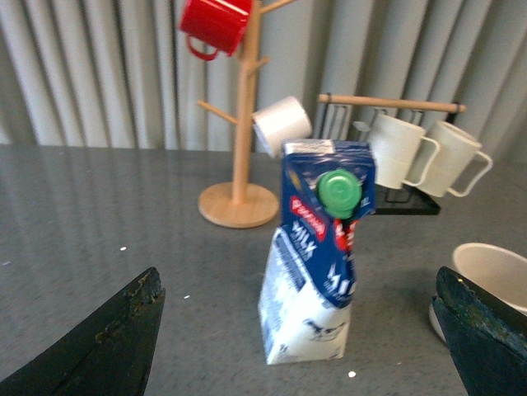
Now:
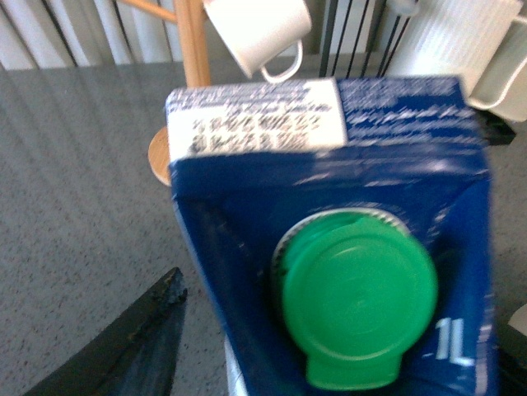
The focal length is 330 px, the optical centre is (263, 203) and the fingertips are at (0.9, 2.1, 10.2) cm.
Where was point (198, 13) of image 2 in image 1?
[249, 120]
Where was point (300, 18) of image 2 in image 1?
[306, 125]
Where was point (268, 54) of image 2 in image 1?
[285, 140]
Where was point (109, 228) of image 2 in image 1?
[174, 243]
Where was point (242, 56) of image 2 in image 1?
[270, 139]
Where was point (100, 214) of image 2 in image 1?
[167, 235]
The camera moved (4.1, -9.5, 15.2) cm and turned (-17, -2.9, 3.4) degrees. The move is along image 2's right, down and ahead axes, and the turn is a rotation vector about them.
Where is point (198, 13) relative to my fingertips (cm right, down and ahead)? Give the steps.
Same point in image 1: (249, 120)
Lens distortion: small
With the camera's turn undone = (249, 120) rotated by (17, 2.9, -3.4) degrees = (256, 5)
Disparity in x = 256 - 198 = 58 px
Pixels from centre = 256 - 263 = -7 px
Depth = (focal length * move right - pixels from centre * move ahead) / disparity = (330 * 4.1 - (-7) * 15.2) / 58 = (1353 - (-106.4)) / 58 = 1459.4 / 58 = 25.2 cm
Right of the camera = (x - centre x) * depth / focal length = (198 - 263) * 25.2 / 330 = -5.0 cm
Down from the camera = (y - centre y) * depth / focal length = (13 - 203) * 25.2 / 330 = -14.5 cm
From the fingertips = (right, down, depth) - fingertips = (-5.0, -14.5, 25.2) - (0.9, 2.1, 10.2) = (-5.9, -16.6, 15.0) cm
Between the fingers? no
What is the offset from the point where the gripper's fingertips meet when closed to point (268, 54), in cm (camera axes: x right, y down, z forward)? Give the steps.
Same point in image 1: (285, 140)
Lens distortion: small
With the camera's turn undone = (285, 140) rotated by (17, 2.9, -3.4) degrees = (298, 26)
Disparity in x = 298 - 268 = 30 px
Pixels from centre = 298 - 263 = 35 px
Depth = (focal length * move right - pixels from centre * move ahead) / disparity = (330 * 4.1 - 35 * 15.2) / 30 = (1353 - 532) / 30 = 821 / 30 = 27.4 cm
Right of the camera = (x - centre x) * depth / focal length = (268 - 263) * 27.4 / 330 = 0.4 cm
Down from the camera = (y - centre y) * depth / focal length = (54 - 203) * 27.4 / 330 = -12.4 cm
From the fingertips = (right, down, depth) - fingertips = (0.4, -12.4, 27.4) - (0.9, 2.1, 10.2) = (-0.5, -14.5, 17.2) cm
Between the fingers? no
